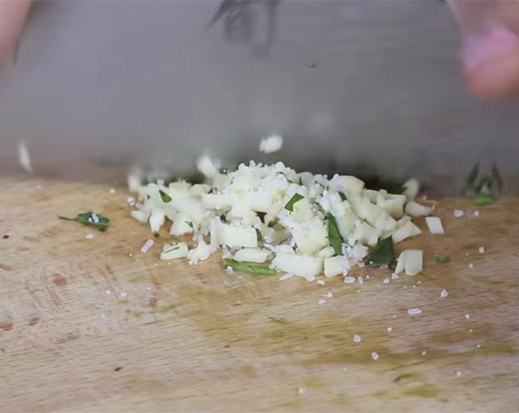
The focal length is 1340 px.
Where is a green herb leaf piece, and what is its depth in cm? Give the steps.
Location: (249, 267)
Endpoints: (223, 261), (275, 273)
Size in the image = √((275 - 223)² + (273 - 261)²) = 53 px
Physical size ≈ 1.2 cm
Depth = focal length × physical size / size in the image = 1340 × 1.2 / 53 = 30.3 cm
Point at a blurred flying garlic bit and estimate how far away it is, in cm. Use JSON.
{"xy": [24, 157], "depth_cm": 34.6}
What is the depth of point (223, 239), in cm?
32.1
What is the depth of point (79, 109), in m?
0.34
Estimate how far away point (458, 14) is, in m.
0.32
